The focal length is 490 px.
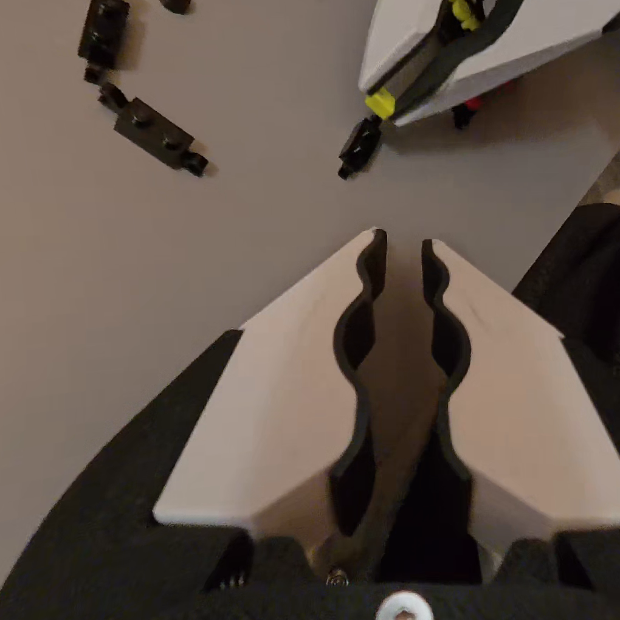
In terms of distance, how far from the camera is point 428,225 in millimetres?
178

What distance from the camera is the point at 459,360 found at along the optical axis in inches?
3.67

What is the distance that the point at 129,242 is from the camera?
13.2 centimetres

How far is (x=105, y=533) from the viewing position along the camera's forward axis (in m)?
0.070

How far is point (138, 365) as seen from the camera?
12.8 cm

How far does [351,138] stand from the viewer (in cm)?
16.3

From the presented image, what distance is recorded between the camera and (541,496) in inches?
2.45

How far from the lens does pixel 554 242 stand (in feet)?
0.742

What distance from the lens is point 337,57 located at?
6.68 inches
